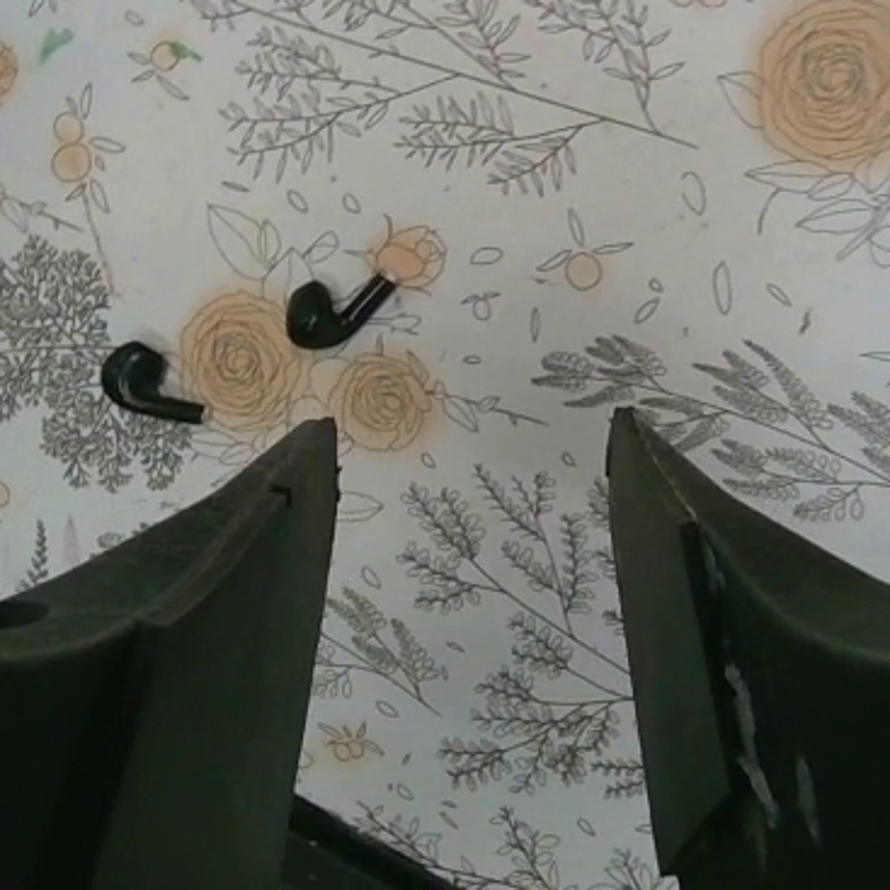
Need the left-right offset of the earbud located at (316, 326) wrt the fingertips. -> 1.6 inches left
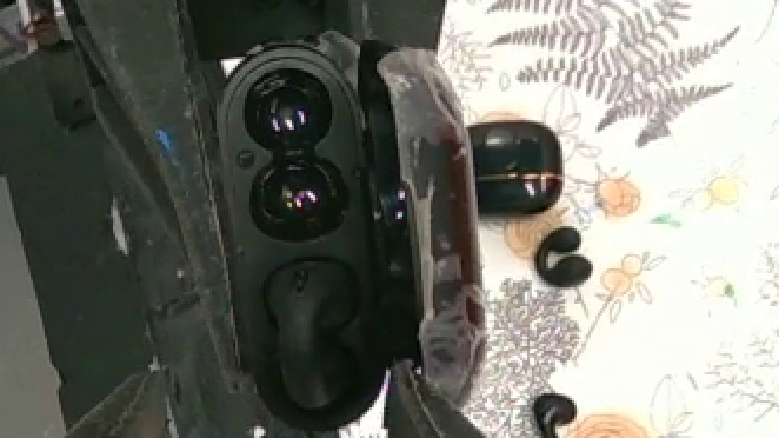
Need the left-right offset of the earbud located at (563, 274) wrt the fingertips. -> 4.8 inches right
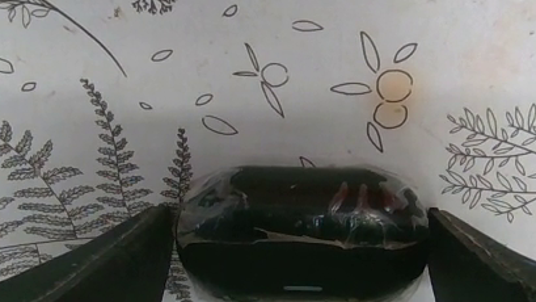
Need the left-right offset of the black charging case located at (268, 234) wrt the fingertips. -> 0.3 inches left
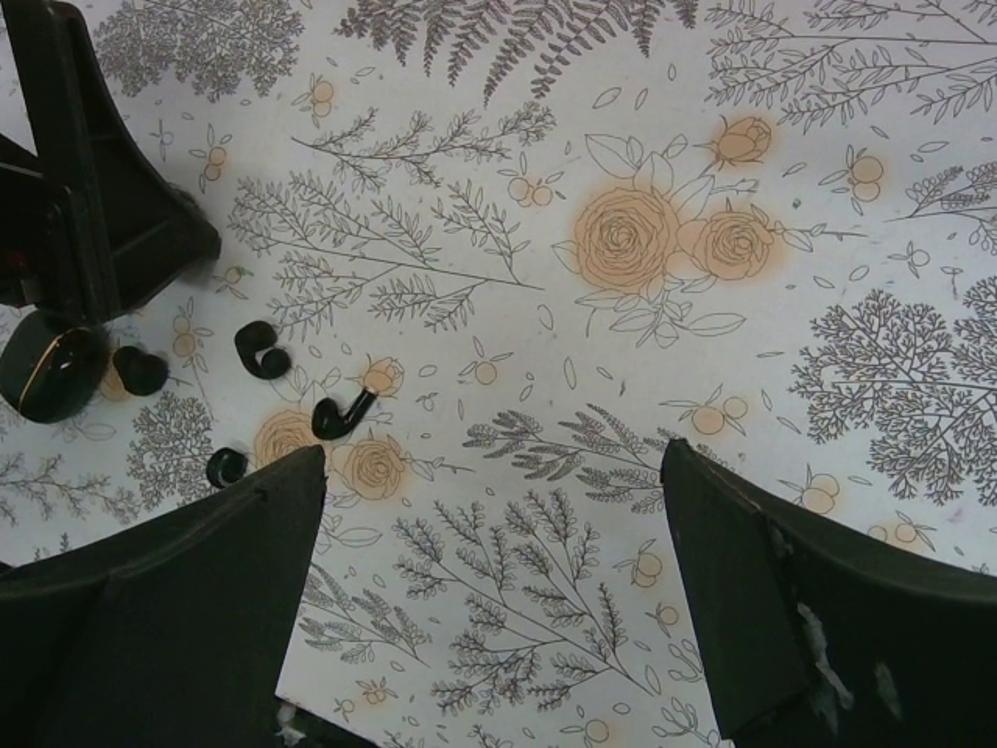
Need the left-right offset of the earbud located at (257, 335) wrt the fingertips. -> 4.2 inches left
